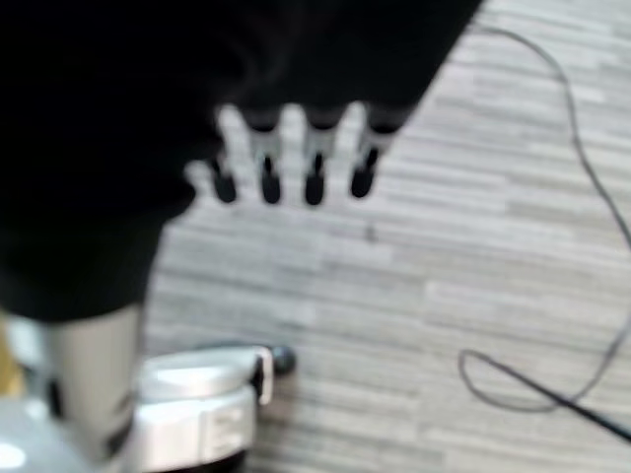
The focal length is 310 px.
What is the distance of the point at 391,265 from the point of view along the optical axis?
0.672 m

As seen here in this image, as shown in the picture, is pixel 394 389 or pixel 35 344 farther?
pixel 394 389

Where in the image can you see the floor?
(473,277)

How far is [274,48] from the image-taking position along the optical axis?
0.062 meters

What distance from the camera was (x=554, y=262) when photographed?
2.251 ft

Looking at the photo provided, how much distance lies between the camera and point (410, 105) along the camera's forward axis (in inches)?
3.63

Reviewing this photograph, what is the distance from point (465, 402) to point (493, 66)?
0.861 metres

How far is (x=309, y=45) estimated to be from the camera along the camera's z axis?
0.071 meters

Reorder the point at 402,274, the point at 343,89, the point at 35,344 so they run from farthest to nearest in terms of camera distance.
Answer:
1. the point at 402,274
2. the point at 35,344
3. the point at 343,89

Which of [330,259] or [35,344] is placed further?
[330,259]

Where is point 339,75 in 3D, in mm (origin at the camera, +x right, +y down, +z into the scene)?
(10, -45, 80)

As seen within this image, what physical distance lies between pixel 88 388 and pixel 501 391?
2.290 ft

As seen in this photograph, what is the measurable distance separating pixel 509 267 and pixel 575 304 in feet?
0.495

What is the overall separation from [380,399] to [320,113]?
60.5 centimetres

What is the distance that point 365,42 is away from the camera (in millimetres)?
71

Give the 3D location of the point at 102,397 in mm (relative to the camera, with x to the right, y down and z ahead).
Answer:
(-93, 68, 144)

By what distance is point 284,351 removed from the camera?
1.939 feet

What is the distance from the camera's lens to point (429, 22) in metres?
0.069
